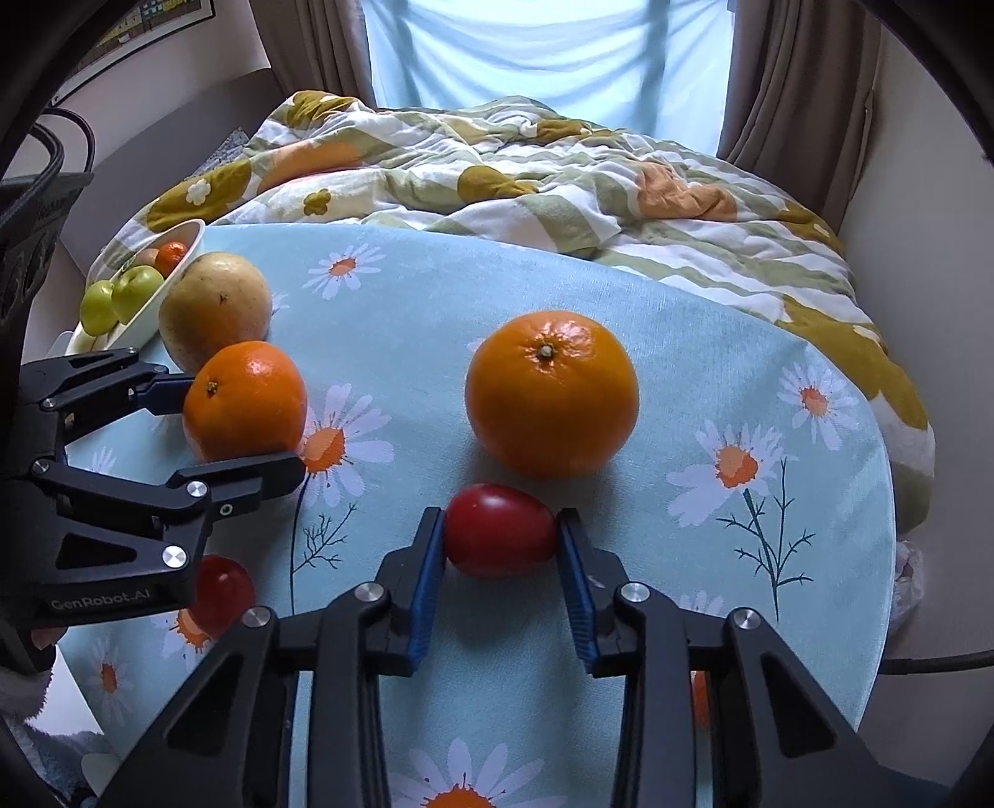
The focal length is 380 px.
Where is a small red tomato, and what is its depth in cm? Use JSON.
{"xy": [501, 530], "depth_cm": 10.7}
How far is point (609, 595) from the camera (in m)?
0.077
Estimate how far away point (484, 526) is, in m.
0.108
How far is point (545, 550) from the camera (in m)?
0.111
